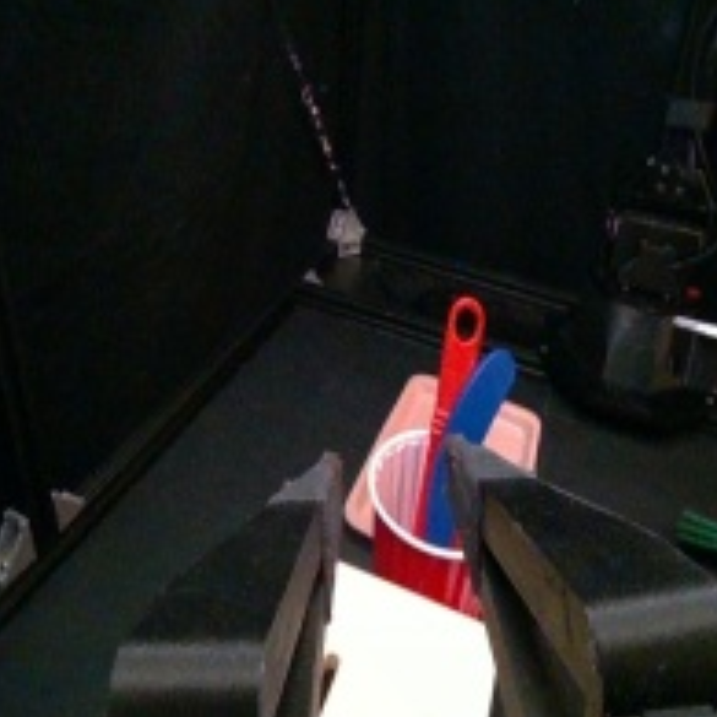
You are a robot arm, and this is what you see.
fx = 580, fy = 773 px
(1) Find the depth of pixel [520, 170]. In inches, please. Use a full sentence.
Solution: In camera coordinates, pixel [520, 170] has a depth of 34.9 inches.
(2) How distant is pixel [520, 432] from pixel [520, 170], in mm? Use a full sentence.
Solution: The real-world distance between pixel [520, 170] and pixel [520, 432] is approximately 408 millimeters.
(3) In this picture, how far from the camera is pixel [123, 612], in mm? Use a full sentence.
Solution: Pixel [123, 612] has a depth from the camera of 435 millimeters.
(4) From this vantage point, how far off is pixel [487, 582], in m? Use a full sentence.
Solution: From the viewpoint of this photo, pixel [487, 582] is 0.119 meters away.
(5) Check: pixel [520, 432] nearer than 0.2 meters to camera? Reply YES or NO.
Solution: NO
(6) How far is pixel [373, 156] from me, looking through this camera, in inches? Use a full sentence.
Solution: Pixel [373, 156] lies at roughly 37.9 inches from the camera.
